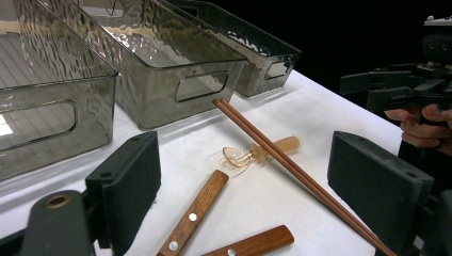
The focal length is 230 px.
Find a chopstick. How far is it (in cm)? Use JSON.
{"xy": [326, 200], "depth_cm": 24.5}
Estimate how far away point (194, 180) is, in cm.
22.1
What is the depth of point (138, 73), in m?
0.22
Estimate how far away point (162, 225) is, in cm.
17.7
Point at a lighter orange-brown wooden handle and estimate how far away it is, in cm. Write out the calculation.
Position in the image: (193, 218)
Edges: (187, 211), (201, 220)
Span in the image = sqrt((201 - 187)**2 + (220 - 211)**2) = 17 px
Real span ~ 1.3 cm
Distance from the camera = focal length * real span / span in the image = 230 * 1.3 / 17 = 17.6 cm
